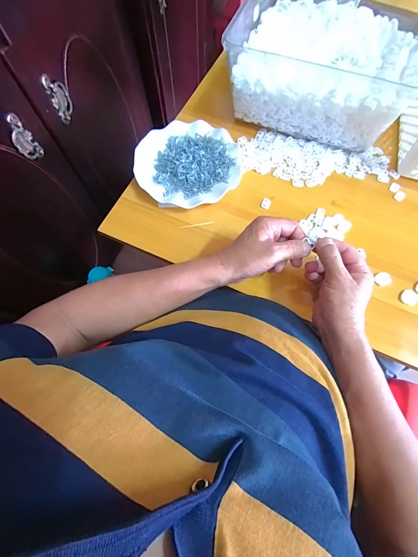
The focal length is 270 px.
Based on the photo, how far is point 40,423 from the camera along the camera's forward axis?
157 millimetres

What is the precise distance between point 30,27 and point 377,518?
787mm

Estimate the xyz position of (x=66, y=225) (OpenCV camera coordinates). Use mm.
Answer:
(-360, -133, 690)

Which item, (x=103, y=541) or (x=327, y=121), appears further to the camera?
(x=327, y=121)

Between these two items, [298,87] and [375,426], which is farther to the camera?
[298,87]

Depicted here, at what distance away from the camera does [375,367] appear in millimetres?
308

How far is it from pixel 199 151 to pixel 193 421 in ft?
1.463

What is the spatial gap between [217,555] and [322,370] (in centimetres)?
20.0

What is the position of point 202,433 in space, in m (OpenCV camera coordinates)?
(-0.004, 0.105, 0.184)

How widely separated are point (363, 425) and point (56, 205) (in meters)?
0.705

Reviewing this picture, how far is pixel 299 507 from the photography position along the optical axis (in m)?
0.176

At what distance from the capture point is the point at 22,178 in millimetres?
525

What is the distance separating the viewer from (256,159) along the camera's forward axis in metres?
0.501

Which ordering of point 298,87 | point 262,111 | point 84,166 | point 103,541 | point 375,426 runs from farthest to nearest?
point 84,166 > point 262,111 > point 298,87 > point 375,426 > point 103,541

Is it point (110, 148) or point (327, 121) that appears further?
point (110, 148)

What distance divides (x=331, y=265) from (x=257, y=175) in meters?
0.240

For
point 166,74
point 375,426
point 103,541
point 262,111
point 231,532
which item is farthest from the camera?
point 166,74

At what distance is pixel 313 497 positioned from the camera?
18.6 centimetres

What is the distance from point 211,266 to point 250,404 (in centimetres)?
17.5

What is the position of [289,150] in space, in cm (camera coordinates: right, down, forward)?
(14.9, -23.7, 50.7)

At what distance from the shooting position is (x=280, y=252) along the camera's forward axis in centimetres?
34.0

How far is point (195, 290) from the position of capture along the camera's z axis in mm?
368

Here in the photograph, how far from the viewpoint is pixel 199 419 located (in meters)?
0.190
